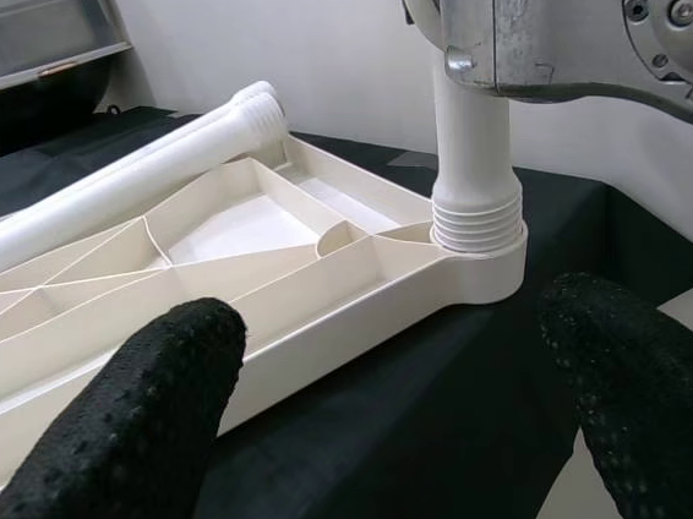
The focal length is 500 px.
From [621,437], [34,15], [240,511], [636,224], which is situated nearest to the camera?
[621,437]

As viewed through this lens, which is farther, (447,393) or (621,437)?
(447,393)

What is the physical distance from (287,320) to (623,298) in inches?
9.05

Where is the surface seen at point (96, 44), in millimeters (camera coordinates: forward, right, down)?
(886, -440, -377)

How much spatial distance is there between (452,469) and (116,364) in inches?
9.08

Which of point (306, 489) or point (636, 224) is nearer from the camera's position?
point (306, 489)

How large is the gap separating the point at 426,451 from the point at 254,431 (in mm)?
87

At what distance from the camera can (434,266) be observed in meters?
0.271

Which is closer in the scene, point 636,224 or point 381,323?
point 381,323

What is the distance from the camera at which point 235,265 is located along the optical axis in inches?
12.93

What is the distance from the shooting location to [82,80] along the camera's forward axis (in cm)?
88.4

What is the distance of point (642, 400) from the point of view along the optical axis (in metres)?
0.069

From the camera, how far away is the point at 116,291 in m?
0.321

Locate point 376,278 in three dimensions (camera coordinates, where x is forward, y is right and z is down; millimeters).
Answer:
(318, 19, 13)

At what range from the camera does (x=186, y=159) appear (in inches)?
17.43

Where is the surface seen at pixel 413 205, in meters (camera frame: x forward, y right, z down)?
(0.353, 0.047, -0.038)

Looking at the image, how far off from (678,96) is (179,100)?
84.6cm

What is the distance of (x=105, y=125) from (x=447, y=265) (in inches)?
29.05

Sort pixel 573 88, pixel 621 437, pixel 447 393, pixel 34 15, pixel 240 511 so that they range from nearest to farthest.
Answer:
pixel 621 437, pixel 573 88, pixel 240 511, pixel 447 393, pixel 34 15

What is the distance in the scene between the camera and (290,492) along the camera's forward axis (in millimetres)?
216

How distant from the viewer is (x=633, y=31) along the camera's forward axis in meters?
0.132

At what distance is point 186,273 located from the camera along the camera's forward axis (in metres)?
0.331
